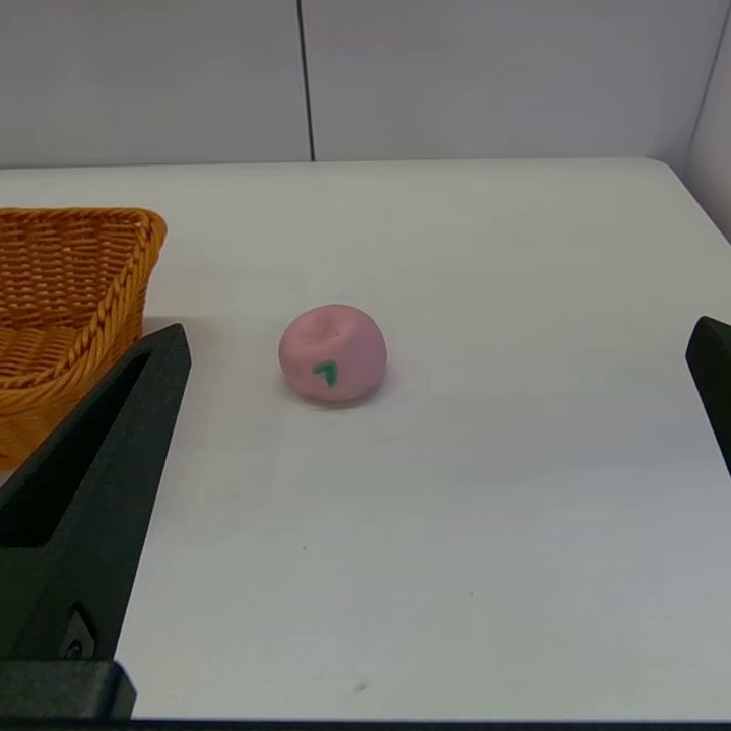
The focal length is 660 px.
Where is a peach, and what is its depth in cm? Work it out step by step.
Location: (333, 352)
Opposite edges: (278, 356), (386, 356)
Size in the image = 386 - 278 = 108 px
Physical size ≈ 5.9 cm
Depth = focal length · physical size / size in the image = 660 · 5.9 / 108 = 36.1 cm
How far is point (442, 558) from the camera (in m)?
0.286
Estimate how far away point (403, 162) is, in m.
0.645
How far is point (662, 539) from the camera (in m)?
0.289
